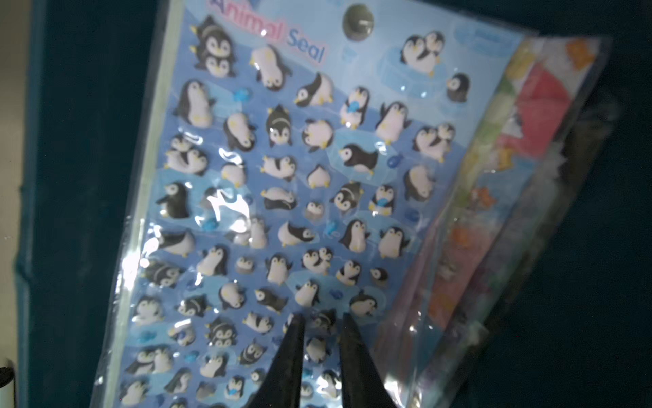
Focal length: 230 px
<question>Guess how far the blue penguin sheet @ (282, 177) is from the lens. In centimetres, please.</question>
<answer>8.6 cm</answer>
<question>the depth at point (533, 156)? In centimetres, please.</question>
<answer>7.7 cm</answer>
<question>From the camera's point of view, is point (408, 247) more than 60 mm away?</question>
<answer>yes</answer>
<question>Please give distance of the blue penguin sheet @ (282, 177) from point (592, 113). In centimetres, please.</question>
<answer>10.0 cm</answer>
